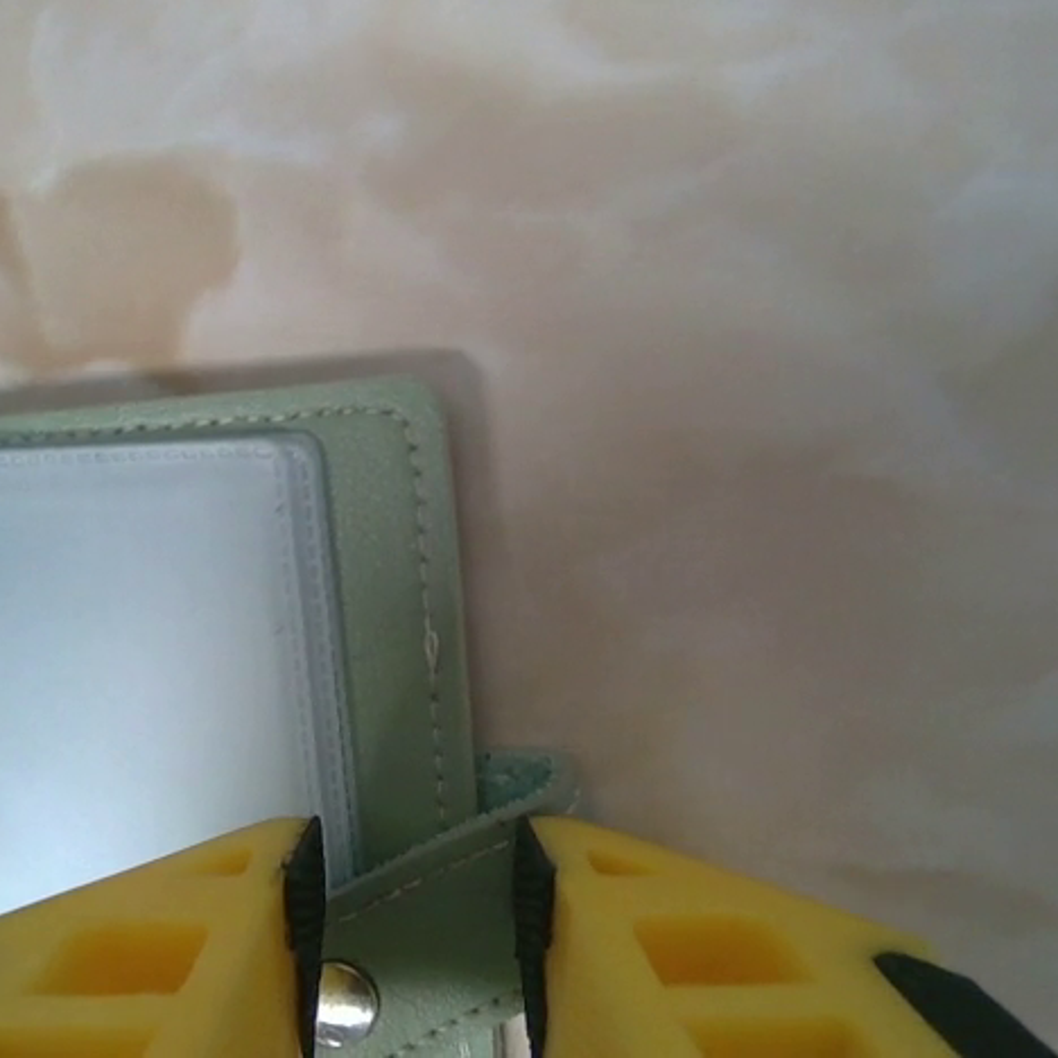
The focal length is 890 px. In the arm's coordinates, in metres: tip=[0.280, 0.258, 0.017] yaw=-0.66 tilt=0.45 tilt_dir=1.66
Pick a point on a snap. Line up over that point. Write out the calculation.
Snap: at (349, 995)
Where the gripper would land: (429, 850)
Offset right in the image ≈ -0.008 m
Offset up in the image ≈ -0.018 m
Image right, in the arm's axes = (cos(yaw), sin(yaw)) = (cos(-0.66), sin(-0.66)) = (0.790, -0.613)
Image up, in the arm's axes = (-sin(yaw), cos(yaw)) = (0.613, 0.790)
Move = offset right · image right + offset up · image up = -0.008 · (0.790, -0.613) + (-0.018) · (0.613, 0.790) = (-0.017, -0.009) m
Goal = tip + move = (0.280, 0.258) + (-0.017, -0.009) = (0.263, 0.249) m
Length of the move = √((-0.017)² + (-0.009)²) = 0.019 m
Lined up already (within 0.02 m)? 0.019 < 0.02, so yes
